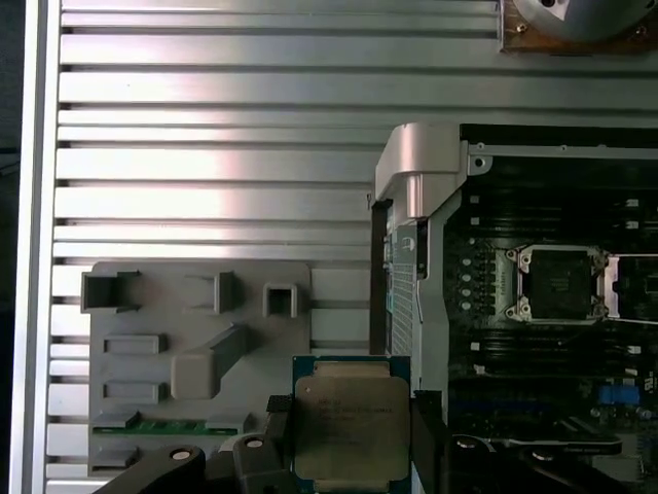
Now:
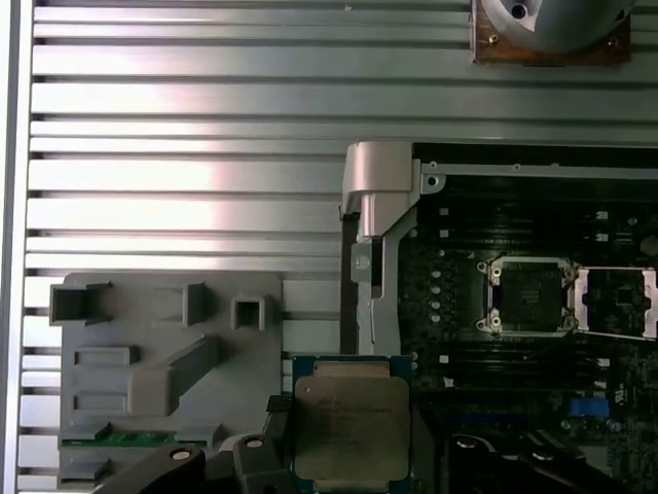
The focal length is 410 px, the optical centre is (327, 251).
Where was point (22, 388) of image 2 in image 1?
[50, 377]
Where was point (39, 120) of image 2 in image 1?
[66, 109]
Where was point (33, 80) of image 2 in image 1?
[60, 69]
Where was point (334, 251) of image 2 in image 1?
[362, 240]
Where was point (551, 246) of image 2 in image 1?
[580, 234]
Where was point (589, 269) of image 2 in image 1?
[619, 256]
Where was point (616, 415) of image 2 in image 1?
[646, 402]
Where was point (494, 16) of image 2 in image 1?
[522, 5]
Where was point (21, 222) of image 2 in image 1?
[48, 211]
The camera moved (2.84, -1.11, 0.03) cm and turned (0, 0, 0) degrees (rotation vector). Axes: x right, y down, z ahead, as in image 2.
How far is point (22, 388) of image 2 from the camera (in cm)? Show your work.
Match in image 1: (50, 377)
Lens distortion: small
With the camera's turn undone = (50, 377) rotated by (0, 0, 0) degrees = (50, 377)
Disparity in x = 50 - 22 = 28 px
Pixels from centre = 50 - 327 = -277 px
Depth = (focal length × move right - pixels from centre × move ahead) / disparity = (410 × 2.84 - (-277) × 0.03) / 28 = (1164.4 - (-8.31)) / 28 = 1172.71 / 28 = 41.9 cm
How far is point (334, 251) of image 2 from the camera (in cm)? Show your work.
Match in image 1: (362, 240)
Lens distortion: small
With the camera's turn undone = (362, 240) rotated by (0, 0, 0) degrees = (362, 240)
Disparity in x = 362 - 334 = 28 px
Pixels from centre = 362 - 327 = 35 px
Depth = (focal length × move right - pixels from centre × move ahead) / disparity = (410 × 2.84 - 35 × 0.03) / 28 = (1164.4 - 1.05) / 28 = 1163.35 / 28 = 41.5 cm
